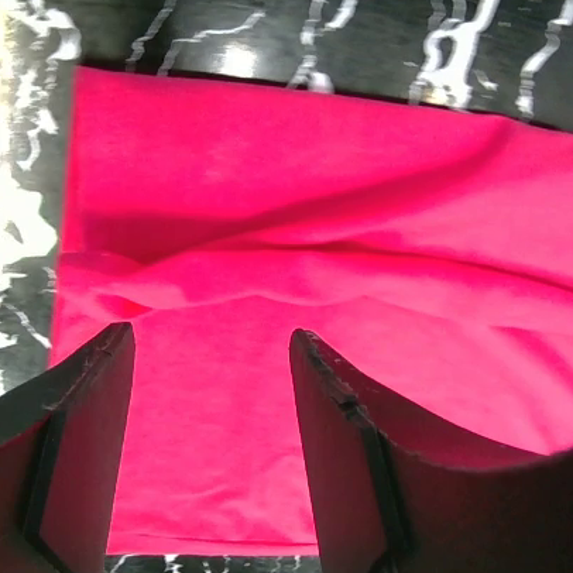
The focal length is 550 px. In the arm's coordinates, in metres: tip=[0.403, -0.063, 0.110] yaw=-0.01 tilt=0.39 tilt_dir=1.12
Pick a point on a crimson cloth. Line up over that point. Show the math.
Crimson cloth: pixel (479, 257)
Going straight down, the gripper lands at: (177, 208)
Offset right in the image: about 0.141 m
Offset up in the image: about -0.031 m
Image right, in the arm's axes = (cos(yaw), sin(yaw)) = (cos(-0.01), sin(-0.01)) = (1.000, -0.010)
Image up, in the arm's axes = (-sin(yaw), cos(yaw)) = (0.010, 1.000)
Move = offset right * image right + offset up * image up = 0.141 * (1.000, -0.010) + (-0.031) * (0.010, 1.000) = (0.141, -0.032) m
New position = tip + move = (0.403, -0.063) + (0.141, -0.032) = (0.544, -0.095) m
Length of the move = sqrt(0.141^2 + (-0.032)^2) = 0.145 m
Already lined up (within 0.02 m)? 0.145 >= 0.02, so no
